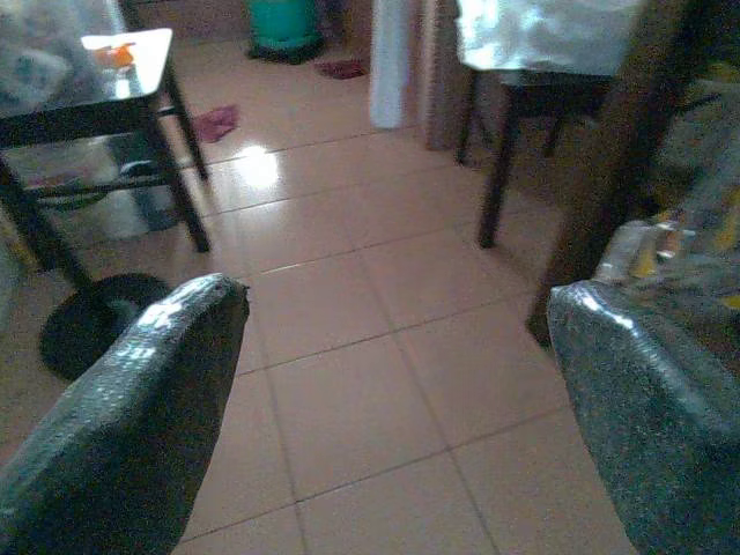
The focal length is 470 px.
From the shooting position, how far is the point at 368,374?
3.120ft

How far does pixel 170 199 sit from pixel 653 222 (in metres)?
1.172

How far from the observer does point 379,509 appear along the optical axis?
2.578 ft

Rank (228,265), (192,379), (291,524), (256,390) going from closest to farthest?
(192,379), (291,524), (256,390), (228,265)

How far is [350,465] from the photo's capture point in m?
0.835

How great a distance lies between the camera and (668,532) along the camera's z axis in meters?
0.065

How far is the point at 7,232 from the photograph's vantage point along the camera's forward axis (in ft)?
3.650

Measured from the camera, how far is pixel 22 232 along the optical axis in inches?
43.48

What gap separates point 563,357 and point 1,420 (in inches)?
44.70

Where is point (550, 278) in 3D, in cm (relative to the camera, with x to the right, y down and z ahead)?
(33.7, 1.4, 88.5)

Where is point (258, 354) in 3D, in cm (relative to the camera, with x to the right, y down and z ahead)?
(-23.9, 17.7, 99.2)

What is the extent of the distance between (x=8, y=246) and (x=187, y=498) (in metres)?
1.351

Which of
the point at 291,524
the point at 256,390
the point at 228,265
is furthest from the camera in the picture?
the point at 228,265

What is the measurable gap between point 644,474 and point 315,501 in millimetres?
825

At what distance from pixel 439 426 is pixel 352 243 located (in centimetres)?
52.6

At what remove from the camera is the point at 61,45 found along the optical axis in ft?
2.707

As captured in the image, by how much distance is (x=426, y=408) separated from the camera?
0.899m

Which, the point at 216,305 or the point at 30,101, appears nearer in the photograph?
the point at 216,305

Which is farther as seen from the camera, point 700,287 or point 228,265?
point 228,265

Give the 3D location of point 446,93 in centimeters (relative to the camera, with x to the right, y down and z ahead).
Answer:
(22.1, -52.4, 138.7)

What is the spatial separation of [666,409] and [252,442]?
0.898 metres

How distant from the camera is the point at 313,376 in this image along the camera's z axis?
952 millimetres
